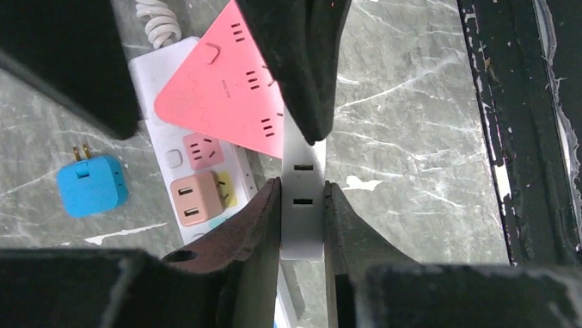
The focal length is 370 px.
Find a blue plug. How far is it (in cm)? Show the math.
Location: (90, 180)
Edges: (59, 187), (121, 171)
Apparent size = sqrt((121 - 59)^2 + (187 - 171)^2) = 64 px
Real size: about 6.8 cm
Distance = focal length * real size / apparent size = 370 * 6.8 / 64 = 39.3 cm
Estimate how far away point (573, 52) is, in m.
0.325
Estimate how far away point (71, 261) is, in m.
0.034
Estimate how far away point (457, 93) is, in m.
0.345
